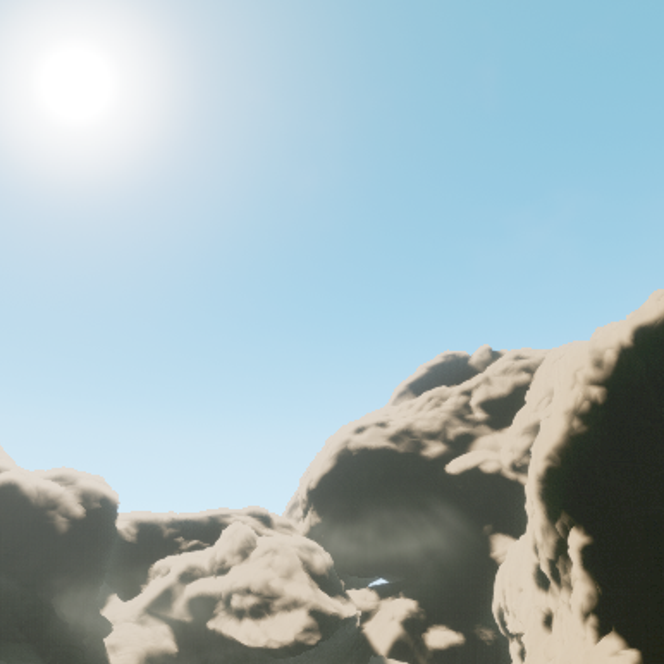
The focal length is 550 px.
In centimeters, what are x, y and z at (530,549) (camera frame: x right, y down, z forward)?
(1266, 1431, 3919)

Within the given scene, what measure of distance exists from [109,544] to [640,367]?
68.2 meters

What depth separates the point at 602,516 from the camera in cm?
3296

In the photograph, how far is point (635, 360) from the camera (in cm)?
3415

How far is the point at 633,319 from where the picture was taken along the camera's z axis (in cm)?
3481

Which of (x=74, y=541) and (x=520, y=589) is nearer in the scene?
(x=520, y=589)

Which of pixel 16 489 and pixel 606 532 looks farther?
pixel 16 489

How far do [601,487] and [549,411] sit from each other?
20.3 ft

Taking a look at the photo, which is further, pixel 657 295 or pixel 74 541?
pixel 74 541

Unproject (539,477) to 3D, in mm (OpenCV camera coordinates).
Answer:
(12061, 8679, 35574)

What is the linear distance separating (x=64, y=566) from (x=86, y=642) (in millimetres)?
9489

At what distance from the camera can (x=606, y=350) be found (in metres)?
34.8

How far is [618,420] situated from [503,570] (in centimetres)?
2910

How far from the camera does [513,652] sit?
2240 inches

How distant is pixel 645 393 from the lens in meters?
33.9

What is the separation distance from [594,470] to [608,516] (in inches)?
98.6

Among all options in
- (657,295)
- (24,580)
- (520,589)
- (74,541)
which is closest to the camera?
(657,295)

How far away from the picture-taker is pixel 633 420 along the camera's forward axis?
3381 cm

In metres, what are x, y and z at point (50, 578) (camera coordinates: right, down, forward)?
(-35.02, 30.41, 65.08)

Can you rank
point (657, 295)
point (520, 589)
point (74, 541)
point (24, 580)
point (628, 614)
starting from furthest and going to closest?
point (74, 541)
point (24, 580)
point (520, 589)
point (657, 295)
point (628, 614)

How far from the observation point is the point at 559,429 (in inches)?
1414

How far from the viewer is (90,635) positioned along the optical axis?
67.2 m

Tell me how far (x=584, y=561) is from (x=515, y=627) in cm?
2119
